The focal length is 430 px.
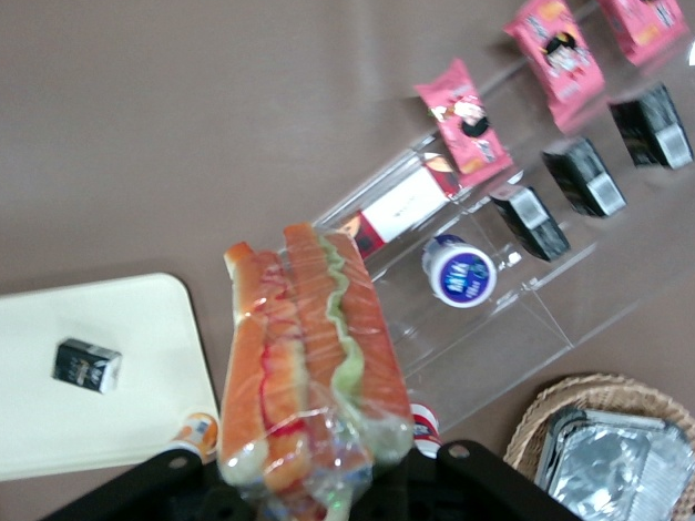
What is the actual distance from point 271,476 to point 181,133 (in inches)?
20.41

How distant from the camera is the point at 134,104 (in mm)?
522

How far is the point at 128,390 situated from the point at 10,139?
1.183ft

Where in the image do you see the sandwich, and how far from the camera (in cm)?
(308, 363), 10.4 cm

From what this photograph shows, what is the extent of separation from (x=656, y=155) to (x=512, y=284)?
0.22 metres

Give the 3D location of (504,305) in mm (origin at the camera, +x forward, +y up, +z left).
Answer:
(548, -58, -203)

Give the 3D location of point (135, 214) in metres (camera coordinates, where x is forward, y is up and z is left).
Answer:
(0.549, 0.059, 0.272)

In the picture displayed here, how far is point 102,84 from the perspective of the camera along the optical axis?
0.52 m

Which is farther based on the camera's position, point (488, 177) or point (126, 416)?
point (126, 416)

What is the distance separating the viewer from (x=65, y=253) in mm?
564

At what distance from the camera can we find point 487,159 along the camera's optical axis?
1.476ft

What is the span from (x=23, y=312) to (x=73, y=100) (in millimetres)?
293

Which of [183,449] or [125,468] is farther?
[125,468]

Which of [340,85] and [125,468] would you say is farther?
[125,468]

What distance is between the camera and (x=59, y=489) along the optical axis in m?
0.64

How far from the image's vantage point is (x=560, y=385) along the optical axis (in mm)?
541

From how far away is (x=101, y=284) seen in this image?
0.57 metres

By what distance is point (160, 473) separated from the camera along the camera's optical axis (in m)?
0.10
